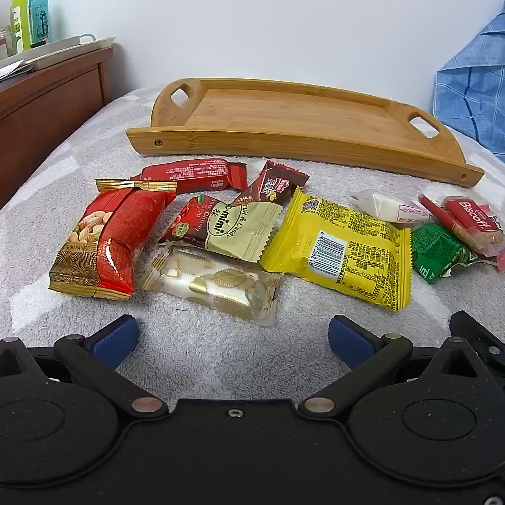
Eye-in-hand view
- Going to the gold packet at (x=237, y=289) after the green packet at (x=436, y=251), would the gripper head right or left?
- left
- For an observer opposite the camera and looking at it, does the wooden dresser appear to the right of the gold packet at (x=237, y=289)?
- yes
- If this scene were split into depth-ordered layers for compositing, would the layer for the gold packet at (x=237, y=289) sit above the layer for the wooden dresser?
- yes
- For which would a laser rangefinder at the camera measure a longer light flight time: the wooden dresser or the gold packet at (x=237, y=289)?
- the wooden dresser
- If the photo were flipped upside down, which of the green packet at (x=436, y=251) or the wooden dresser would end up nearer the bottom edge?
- the wooden dresser
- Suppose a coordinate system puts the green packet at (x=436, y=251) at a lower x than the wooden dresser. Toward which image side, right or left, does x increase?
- left
